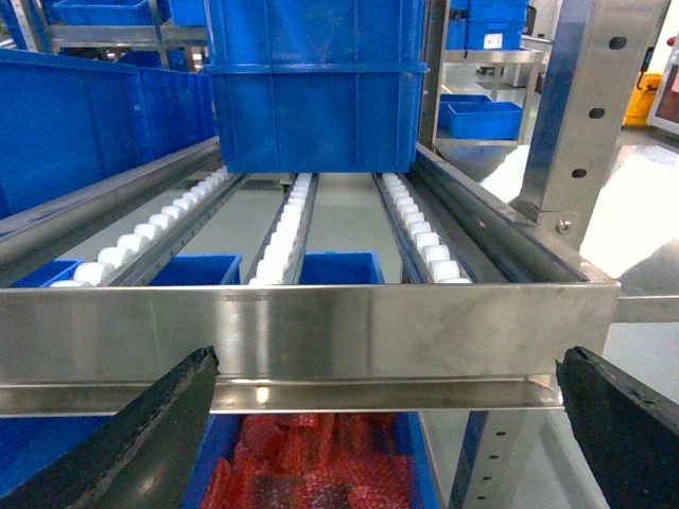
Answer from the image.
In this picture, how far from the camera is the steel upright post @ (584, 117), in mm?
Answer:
I'd say 326 mm.
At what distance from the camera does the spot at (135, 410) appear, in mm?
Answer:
74 mm from the camera.
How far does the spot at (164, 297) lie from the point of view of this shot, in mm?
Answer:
257 mm, roughly.
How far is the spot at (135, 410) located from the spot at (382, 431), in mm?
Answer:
That's roughly 816 mm.
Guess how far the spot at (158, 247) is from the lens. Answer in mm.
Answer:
About 444 mm.
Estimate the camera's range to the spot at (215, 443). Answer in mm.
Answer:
It's about 703 mm away.
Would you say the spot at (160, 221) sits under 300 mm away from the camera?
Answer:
No
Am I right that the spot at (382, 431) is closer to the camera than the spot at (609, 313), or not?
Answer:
No
